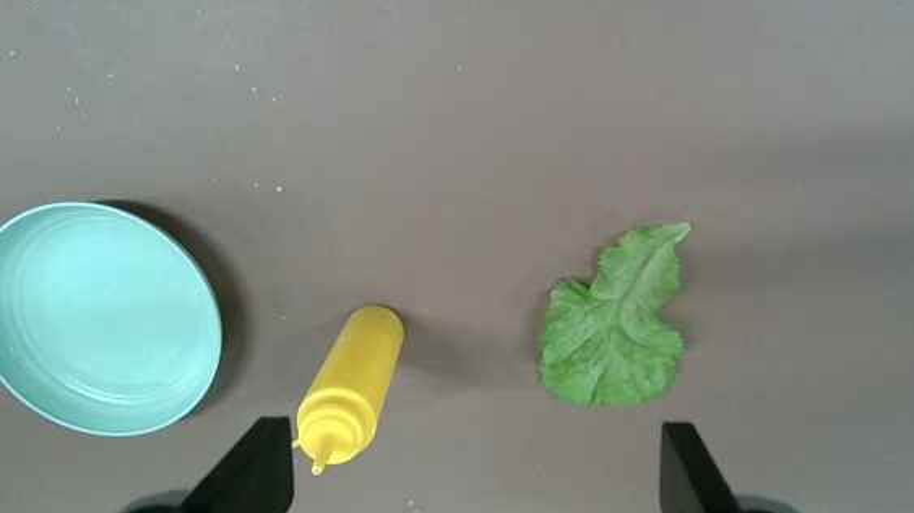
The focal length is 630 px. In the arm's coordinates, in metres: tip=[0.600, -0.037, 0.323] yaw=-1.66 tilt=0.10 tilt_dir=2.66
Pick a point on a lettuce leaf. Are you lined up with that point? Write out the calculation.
Lettuce leaf: at (611, 351)
Where the gripper would land: (521, 197)
Error right in the picture ~ 0.070 m
Error up in the picture ~ -0.124 m
Picture right, in the arm's axes = (cos(yaw), sin(yaw)) = (cos(-1.66), sin(-1.66)) = (-0.089, -0.996)
Picture up, in the arm's axes = (-sin(yaw), cos(yaw)) = (0.996, -0.089)
Move = error right * picture right + error up * picture up = 0.070 * (-0.089, -0.996) + (-0.124) * (0.996, -0.089) = (-0.130, -0.059) m
Goal = tip + move = (0.600, -0.037) + (-0.130, -0.059) = (0.470, -0.096) m
Distance to move = sqrt((-0.130)**2 + (-0.059)**2) = 0.143 m
Lined up (within 0.02 m)? 0.143 >= 0.02, so no
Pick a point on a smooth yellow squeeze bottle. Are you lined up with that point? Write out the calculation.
Smooth yellow squeeze bottle: at (336, 419)
Where the gripper would land: (521, 197)
Error right in the picture ~ -0.102 m
Error up in the picture ~ -0.099 m
Picture right, in the arm's axes = (cos(yaw), sin(yaw)) = (cos(-1.66), sin(-1.66)) = (-0.089, -0.996)
Picture up, in the arm's axes = (-sin(yaw), cos(yaw)) = (0.996, -0.089)
Move = error right * picture right + error up * picture up = -0.102 * (-0.089, -0.996) + (-0.099) * (0.996, -0.089) = (-0.090, 0.110) m
Goal = tip + move = (0.600, -0.037) + (-0.090, 0.110) = (0.510, 0.073) m
Distance to move = sqrt((-0.090)**2 + 0.110**2) = 0.142 m
Lined up (within 0.02 m)? 0.142 >= 0.02, so no
